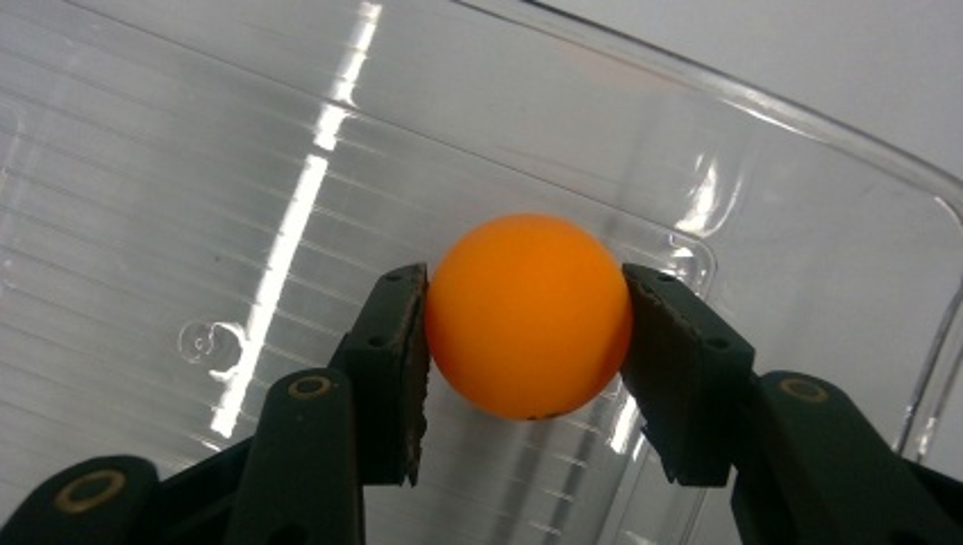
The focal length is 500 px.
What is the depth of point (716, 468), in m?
0.074
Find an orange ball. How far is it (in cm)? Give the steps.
Pixel: (530, 305)
Endpoints: (457, 244), (601, 389)
Size in pixels = sqrt((601 - 457)^2 + (389 - 244)^2) = 204 px
Real size ≈ 3.5 cm
Distance = focal length * real size / size in pixels = 500 * 3.5 / 204 = 8.6 cm
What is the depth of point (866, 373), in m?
0.148
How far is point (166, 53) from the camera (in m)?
0.145
